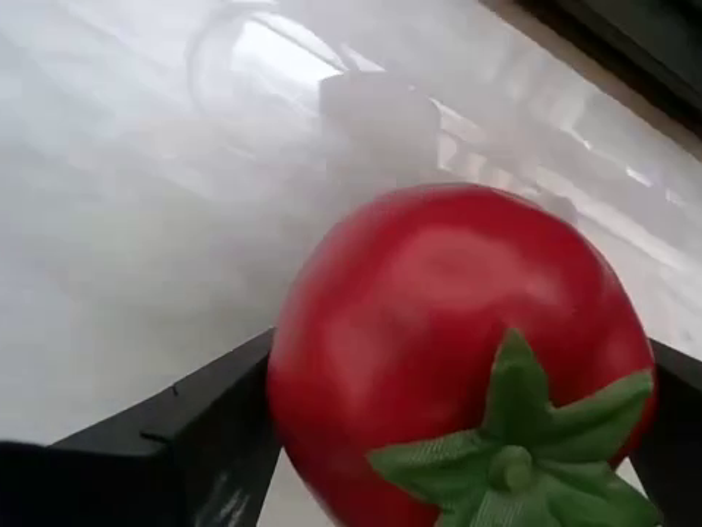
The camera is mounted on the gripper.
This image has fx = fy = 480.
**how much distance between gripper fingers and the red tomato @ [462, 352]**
About 4.7 cm.

